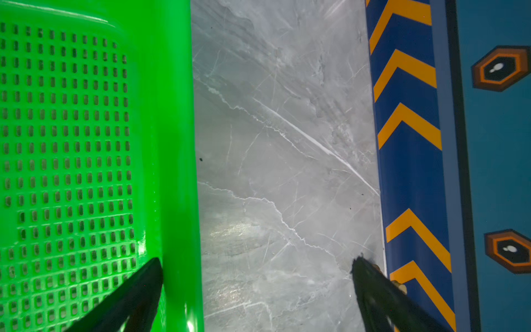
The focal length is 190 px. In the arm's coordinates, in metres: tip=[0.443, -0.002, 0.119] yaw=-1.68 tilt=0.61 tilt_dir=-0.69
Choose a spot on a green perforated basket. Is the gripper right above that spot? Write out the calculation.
Green perforated basket: pixel (98, 190)
Going straight down, the gripper lands at: (220, 215)
Error right in the image ≈ -0.101 m
Error up in the image ≈ 0.030 m
Image right, in the arm's axes = (cos(yaw), sin(yaw)) = (cos(-1.68), sin(-1.68)) = (-0.109, -0.994)
Image up, in the arm's axes = (-sin(yaw), cos(yaw)) = (0.994, -0.109)
Move = error right * image right + error up * image up = -0.101 * (-0.109, -0.994) + 0.030 * (0.994, -0.109) = (0.041, 0.097) m
New position = tip + move = (0.443, -0.002) + (0.041, 0.097) = (0.484, 0.095) m
Length of the move = sqrt(0.041^2 + 0.097^2) = 0.105 m
Lined up (within 0.02 m)? 0.105 >= 0.02, so no
